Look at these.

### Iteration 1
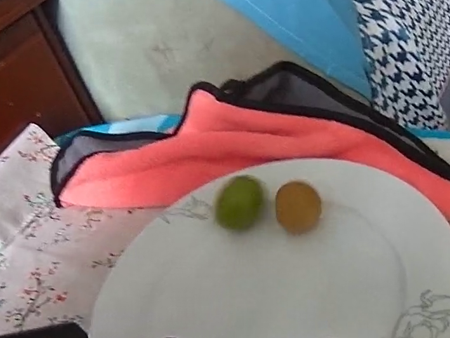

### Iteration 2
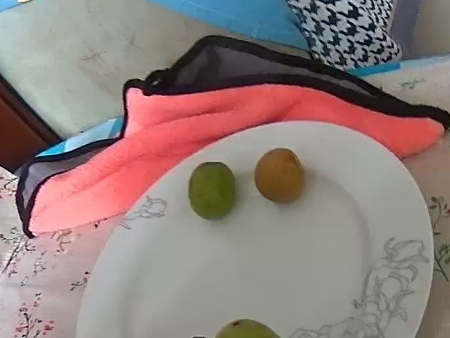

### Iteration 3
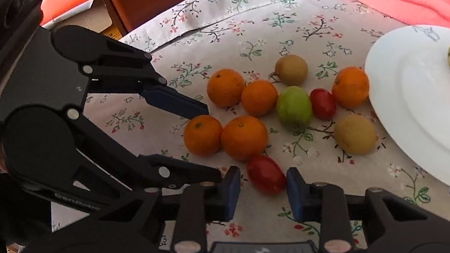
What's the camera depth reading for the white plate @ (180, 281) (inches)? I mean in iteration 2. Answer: approx. 10.4 inches
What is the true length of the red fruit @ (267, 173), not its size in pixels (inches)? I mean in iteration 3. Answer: approx. 1.2 inches
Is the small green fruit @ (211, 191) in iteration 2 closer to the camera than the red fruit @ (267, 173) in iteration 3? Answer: no
